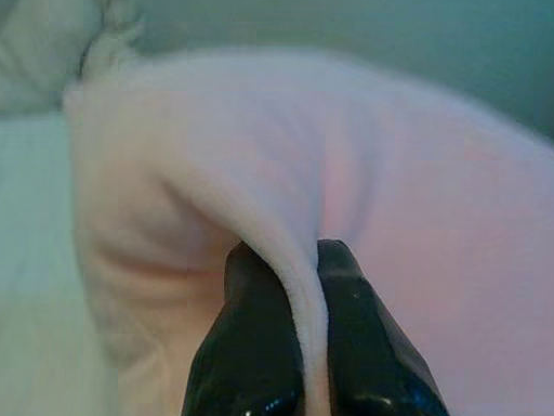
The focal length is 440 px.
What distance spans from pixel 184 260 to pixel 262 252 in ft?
0.12

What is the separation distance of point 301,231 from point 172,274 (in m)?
0.04

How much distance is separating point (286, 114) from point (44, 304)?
1.350 feet

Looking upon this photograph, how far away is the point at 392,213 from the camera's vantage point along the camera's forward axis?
13.0 centimetres

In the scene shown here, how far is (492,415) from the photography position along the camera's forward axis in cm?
9.9

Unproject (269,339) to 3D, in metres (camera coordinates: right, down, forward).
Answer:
(-0.001, 0.018, 0.061)

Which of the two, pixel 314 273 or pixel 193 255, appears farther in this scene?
pixel 193 255

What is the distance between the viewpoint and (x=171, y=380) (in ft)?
0.36

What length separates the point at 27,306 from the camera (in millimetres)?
432

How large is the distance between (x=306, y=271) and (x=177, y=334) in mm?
57

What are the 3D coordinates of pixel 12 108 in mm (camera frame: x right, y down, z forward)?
(-509, -190, 831)

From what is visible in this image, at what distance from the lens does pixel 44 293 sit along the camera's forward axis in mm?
451

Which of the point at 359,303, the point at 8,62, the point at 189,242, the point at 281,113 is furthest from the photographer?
the point at 8,62

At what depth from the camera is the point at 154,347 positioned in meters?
0.12

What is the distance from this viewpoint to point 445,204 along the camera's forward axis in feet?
0.46

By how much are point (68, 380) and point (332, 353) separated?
1.247 feet

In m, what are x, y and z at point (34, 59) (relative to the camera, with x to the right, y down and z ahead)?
(-0.471, -0.288, 0.841)

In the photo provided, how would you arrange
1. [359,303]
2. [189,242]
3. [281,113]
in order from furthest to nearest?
[281,113] → [189,242] → [359,303]

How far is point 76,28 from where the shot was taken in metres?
0.85

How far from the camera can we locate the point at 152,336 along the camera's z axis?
117 mm

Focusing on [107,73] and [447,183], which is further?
[107,73]

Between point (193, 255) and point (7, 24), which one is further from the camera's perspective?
point (7, 24)

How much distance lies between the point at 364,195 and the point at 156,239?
0.197 feet
